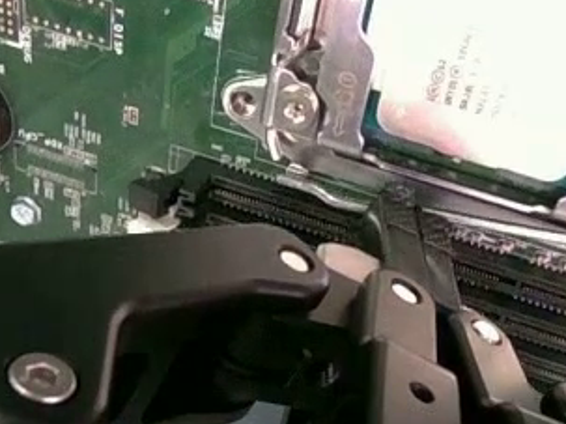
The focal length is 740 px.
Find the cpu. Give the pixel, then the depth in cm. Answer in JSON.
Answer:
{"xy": [520, 30], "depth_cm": 12.8}

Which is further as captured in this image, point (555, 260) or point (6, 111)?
point (6, 111)

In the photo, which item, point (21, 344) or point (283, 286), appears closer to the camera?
point (21, 344)

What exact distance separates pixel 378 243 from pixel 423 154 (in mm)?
23

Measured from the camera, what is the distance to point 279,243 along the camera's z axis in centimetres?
11.1

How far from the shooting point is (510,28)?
0.128 meters

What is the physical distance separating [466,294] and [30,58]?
0.109 m

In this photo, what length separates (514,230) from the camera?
15.3cm

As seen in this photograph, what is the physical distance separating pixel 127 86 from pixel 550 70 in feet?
0.290

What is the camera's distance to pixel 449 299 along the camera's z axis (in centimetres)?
12.6

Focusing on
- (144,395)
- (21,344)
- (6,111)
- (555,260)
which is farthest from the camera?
(6,111)

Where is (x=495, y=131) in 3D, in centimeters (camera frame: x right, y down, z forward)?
(4.0, -1.5, 13.7)

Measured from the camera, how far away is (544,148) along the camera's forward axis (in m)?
0.136

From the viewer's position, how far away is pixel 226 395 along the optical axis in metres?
0.108

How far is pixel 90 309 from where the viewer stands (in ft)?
0.271

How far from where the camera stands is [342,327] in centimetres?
10.8

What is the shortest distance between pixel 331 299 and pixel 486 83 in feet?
0.168

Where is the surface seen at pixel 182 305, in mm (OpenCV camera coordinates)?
(-12, 12, 91)
